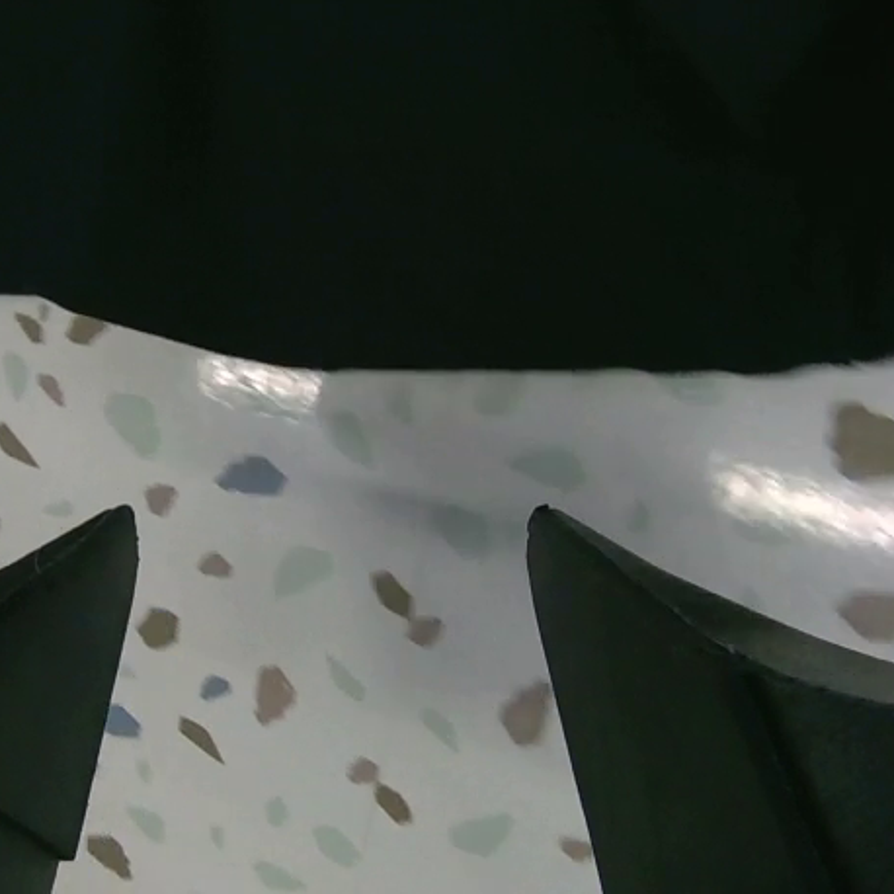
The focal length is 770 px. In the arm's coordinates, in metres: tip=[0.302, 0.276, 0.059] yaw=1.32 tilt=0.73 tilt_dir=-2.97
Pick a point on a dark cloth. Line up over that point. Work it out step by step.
Dark cloth: pixel (428, 162)
Spot straight below the gripper: (393, 472)
Offset right in the image ≈ 0.009 m
Offset up in the image ≈ 0.071 m
Image right, in the arm's axes = (cos(yaw), sin(yaw)) = (cos(1.32), sin(1.32)) = (0.248, 0.969)
Image up, in the arm's axes = (-sin(yaw), cos(yaw)) = (-0.969, 0.248)
Move = offset right × image right + offset up × image up = 0.009 × (0.248, 0.969) + 0.071 × (-0.969, 0.248) = (-0.067, 0.026) m
Target = tip + move = (0.302, 0.276) + (-0.067, 0.026) = (0.235, 0.302) m
Length of the move = √((-0.067)² + 0.026²) = 0.072 m
Already lined up (within 0.02 m)? 0.072 ≥ 0.02, so no
